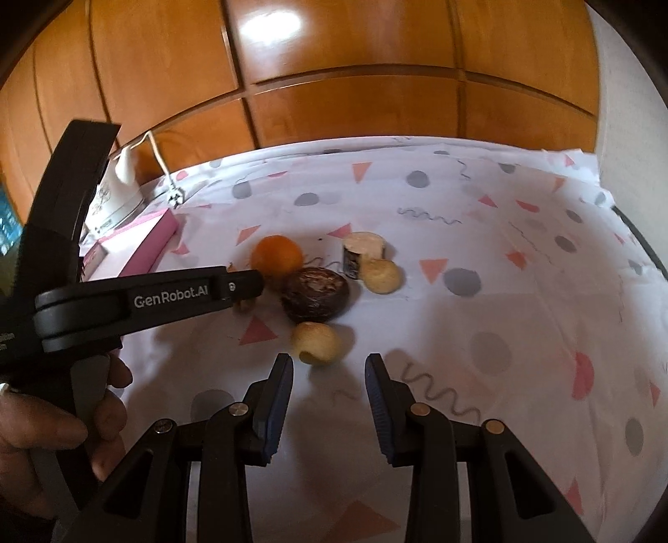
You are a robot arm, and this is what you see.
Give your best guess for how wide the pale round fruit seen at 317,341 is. 2.8 cm
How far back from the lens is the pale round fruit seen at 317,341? 13.6 cm
